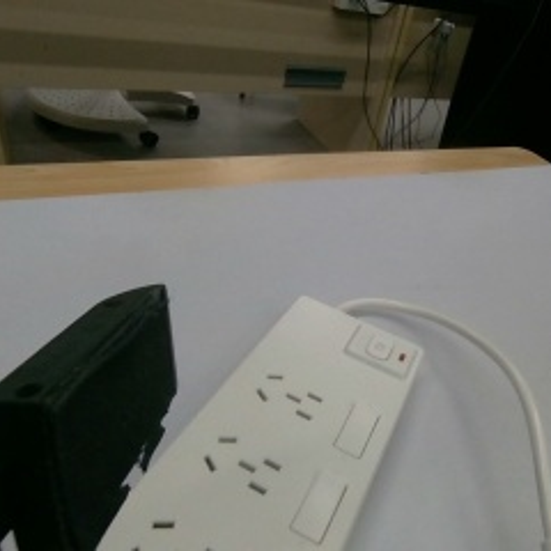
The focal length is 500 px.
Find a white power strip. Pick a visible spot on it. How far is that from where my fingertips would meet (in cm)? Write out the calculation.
Where the fingertips would meet: pixel (380, 308), depth: about 11.4 cm
White power strip: pixel (258, 483), depth: about 21.1 cm
Ahead = object depth - fingertip depth = 21.1 - 11.4 = 9.7 cm
Right of the fingertips: about -4.3 cm
Down from the fingertips: about 8.0 cm
Straight-line distance = sqrt(ahead^2 + right^2 + down^2) = sqrt(9.7^2 + (-4.3)^2 + 8.0^2) = 13.3 cm
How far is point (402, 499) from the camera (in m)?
0.245
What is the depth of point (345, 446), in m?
0.233
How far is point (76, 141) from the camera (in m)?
1.691
